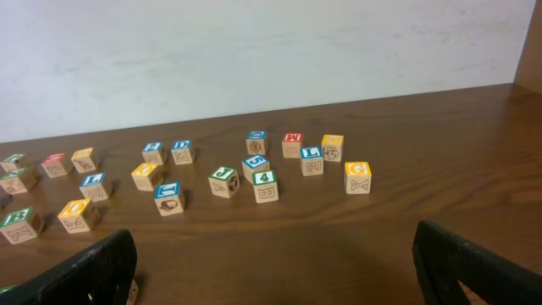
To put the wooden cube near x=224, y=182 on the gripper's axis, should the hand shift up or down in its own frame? down
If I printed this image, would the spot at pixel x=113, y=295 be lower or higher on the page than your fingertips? lower
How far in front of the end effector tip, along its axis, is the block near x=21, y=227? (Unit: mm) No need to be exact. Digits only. 195
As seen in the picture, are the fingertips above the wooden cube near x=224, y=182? no
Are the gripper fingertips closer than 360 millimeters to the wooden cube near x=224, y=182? yes
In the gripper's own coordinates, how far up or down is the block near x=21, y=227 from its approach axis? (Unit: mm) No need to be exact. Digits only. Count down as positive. 156
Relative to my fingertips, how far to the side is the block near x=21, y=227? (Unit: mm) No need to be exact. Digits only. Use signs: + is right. -309
